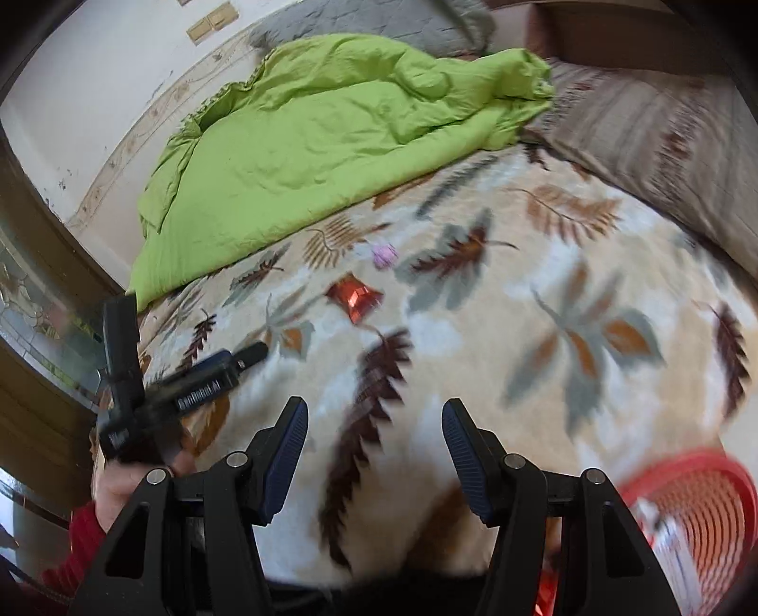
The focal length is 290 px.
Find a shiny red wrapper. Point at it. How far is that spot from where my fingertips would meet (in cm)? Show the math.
Where the fingertips would meet: pixel (376, 407), depth ≈ 12.9 cm
Shiny red wrapper: pixel (356, 297), depth ≈ 32.6 cm
Ahead = object depth − fingertip depth = 32.6 − 12.9 = 19.7 cm
Right of the fingertips ≈ -2.1 cm
Down from the fingertips ≈ -7.0 cm
Distance = √(ahead² + right² + down²) = √(19.7² + (-2.1)² + (-7.0)²) = 21.0 cm
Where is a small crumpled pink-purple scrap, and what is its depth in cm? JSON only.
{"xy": [385, 255], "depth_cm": 38.4}
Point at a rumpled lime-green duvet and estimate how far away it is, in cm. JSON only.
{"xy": [308, 142], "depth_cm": 53.8}
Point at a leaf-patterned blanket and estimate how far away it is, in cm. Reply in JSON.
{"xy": [498, 332], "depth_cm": 24.4}
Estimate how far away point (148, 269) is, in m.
0.615
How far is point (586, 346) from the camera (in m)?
0.195
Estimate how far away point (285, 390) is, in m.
0.312
